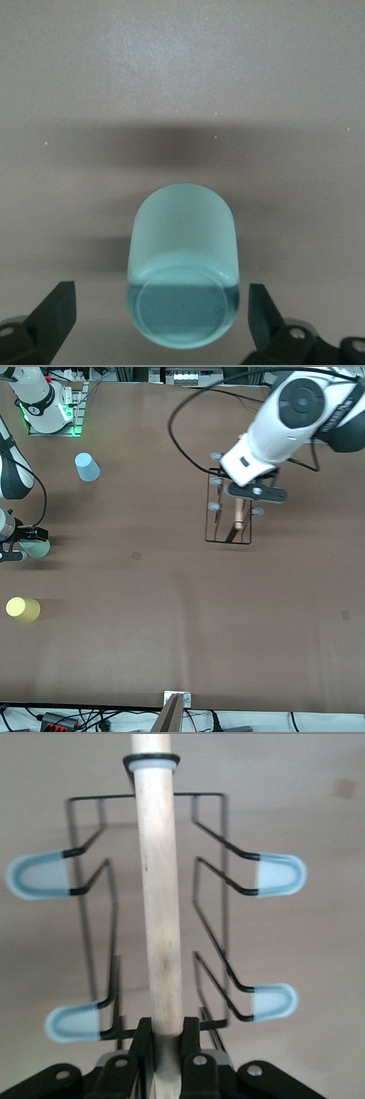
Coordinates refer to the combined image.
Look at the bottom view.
Query: depth check: the rod at column 158, row 900 vs pixel column 325, row 876, which is farther
Result: pixel column 325, row 876
Query: Q: distance between pixel column 22, row 859 and pixel column 325, row 876, in millimeters?
Result: 452
Query: does pixel column 112, row 952 sit further than 300 mm away from the lens
Result: yes
Query: Quick check: how far is the rod at column 158, row 900 from pixel column 112, row 952, in millimeters?
Result: 374
Query: the depth at pixel column 342, row 996, in millimeters?
Result: 567
Query: For this image, determine the depth of pixel column 207, row 1097. Answer in millimeters.
Result: 91
